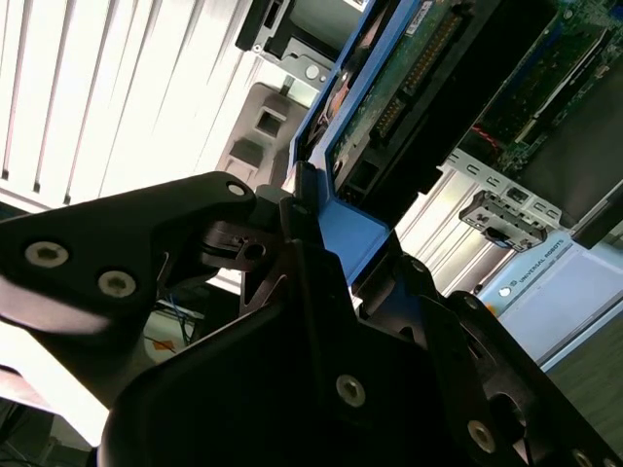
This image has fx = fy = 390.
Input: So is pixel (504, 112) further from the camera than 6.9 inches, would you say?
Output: yes
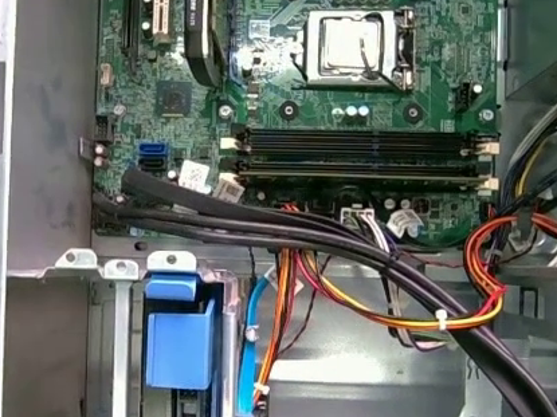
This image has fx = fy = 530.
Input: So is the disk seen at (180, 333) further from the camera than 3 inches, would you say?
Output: yes
